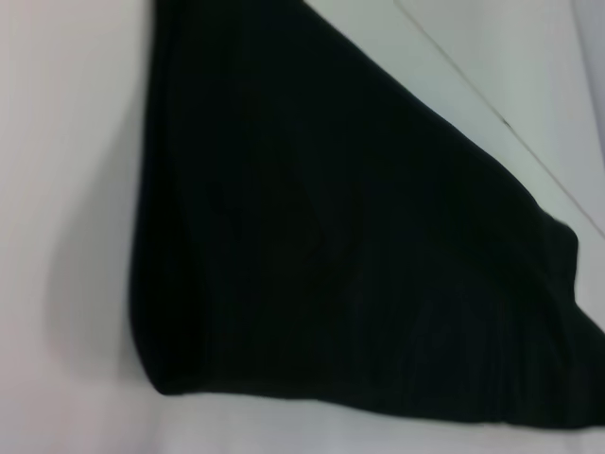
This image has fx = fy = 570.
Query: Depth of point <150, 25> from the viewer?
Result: About 0.225 m.
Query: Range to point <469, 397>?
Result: About 0.358 m.
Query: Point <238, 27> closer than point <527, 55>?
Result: Yes.
